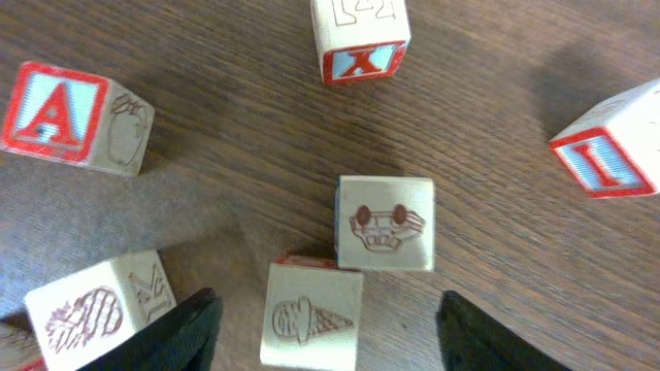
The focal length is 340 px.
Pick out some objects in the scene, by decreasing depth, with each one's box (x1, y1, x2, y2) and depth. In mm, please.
wooden alphabet block: [550, 79, 660, 198]; 121 mm
wooden alphabet block: [311, 0, 410, 85]; 120 mm
wooden alphabet block: [0, 62, 155, 175]; 110 mm
wooden alphabet block: [335, 176, 434, 271]; 110 mm
wooden alphabet block: [261, 257, 363, 371]; 106 mm
wooden alphabet block: [25, 250, 175, 370]; 105 mm

